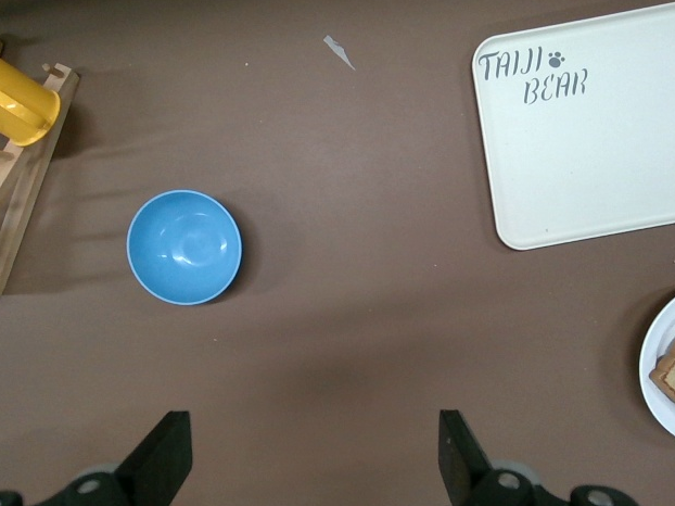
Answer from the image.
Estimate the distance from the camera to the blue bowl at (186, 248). 527mm
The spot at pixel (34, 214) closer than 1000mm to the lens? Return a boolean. true
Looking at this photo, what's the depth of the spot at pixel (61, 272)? 544mm
